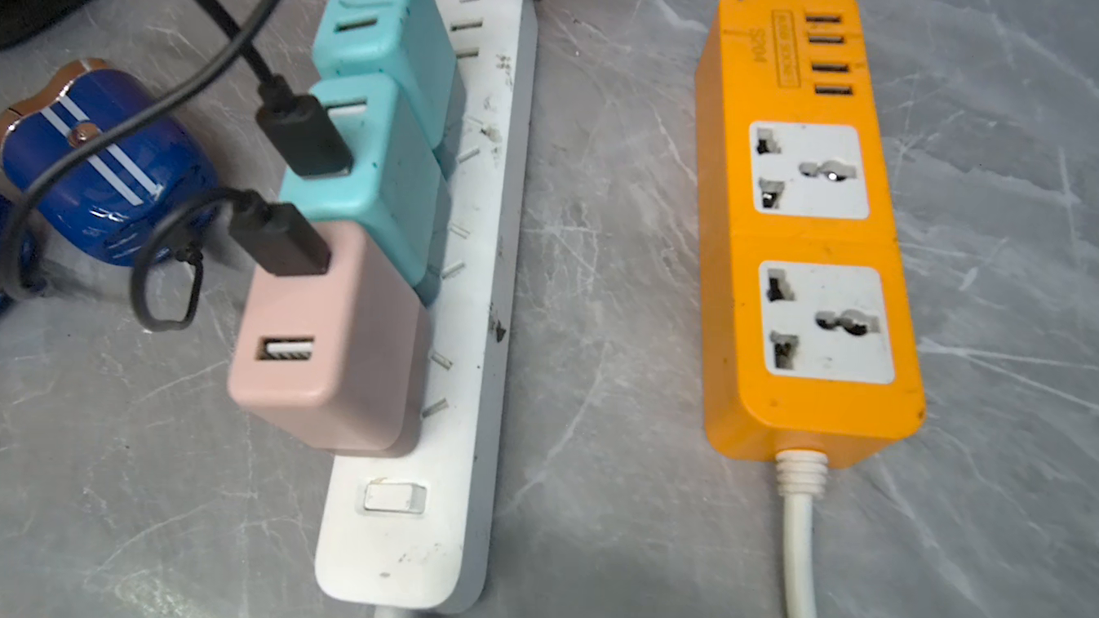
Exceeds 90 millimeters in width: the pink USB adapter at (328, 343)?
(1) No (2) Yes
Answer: 1
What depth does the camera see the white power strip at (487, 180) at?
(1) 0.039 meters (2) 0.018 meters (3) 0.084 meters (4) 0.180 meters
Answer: 4
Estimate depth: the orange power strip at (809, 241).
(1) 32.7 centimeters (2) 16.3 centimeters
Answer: 2
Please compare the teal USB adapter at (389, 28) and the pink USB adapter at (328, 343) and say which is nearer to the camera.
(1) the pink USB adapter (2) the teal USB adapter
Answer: 1
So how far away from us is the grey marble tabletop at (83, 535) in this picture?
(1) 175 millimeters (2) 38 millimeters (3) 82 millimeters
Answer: 1
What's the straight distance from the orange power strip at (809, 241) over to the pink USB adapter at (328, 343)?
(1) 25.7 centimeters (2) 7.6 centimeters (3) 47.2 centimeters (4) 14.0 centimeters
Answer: 4
